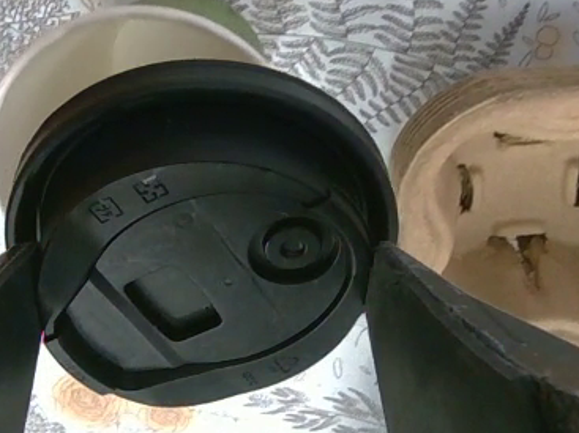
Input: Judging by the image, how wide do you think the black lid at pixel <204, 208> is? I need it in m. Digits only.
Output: 0.070
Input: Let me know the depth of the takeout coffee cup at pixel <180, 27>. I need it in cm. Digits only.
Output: 17.8
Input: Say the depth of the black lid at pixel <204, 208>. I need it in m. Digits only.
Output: 0.129
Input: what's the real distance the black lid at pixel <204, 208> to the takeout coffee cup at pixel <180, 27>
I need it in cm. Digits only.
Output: 6.6
